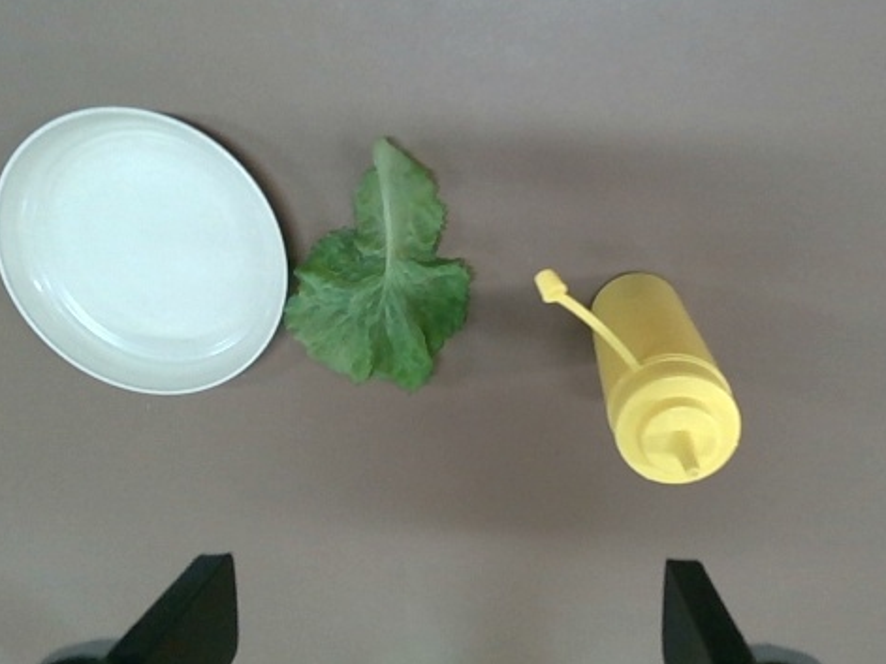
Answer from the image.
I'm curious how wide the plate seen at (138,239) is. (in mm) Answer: about 202 millimeters
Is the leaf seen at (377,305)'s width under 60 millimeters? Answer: no
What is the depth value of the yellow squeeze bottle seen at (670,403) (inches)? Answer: about 13.6 inches
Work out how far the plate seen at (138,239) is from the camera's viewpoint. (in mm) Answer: about 499 millimeters
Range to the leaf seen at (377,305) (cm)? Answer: about 48.9 centimeters
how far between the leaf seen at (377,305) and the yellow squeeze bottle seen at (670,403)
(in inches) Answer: about 8.8 inches
